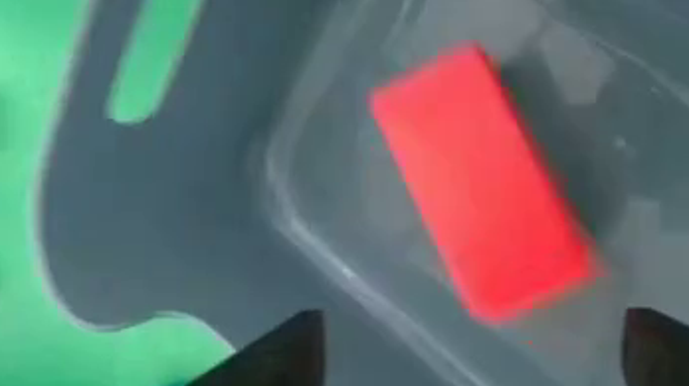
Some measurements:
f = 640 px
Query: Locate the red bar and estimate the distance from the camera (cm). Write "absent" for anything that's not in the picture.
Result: (482, 208), 15.2 centimeters
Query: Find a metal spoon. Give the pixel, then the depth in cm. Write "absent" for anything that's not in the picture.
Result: absent
